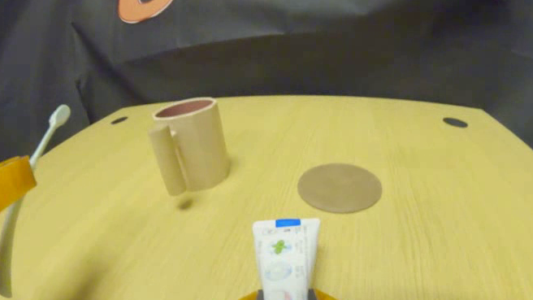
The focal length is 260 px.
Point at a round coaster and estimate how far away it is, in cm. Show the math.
Location: (339, 187)
Endpoints: (297, 188), (382, 188)
Span in pixels = 382 - 297 = 85 px
Physical span ≈ 9.4 cm
Depth = focal length * physical span / span in pixels = 260 * 9.4 / 85 = 28.8 cm
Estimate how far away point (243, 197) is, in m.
0.280
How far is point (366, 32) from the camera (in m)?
0.487
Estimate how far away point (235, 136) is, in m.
0.427
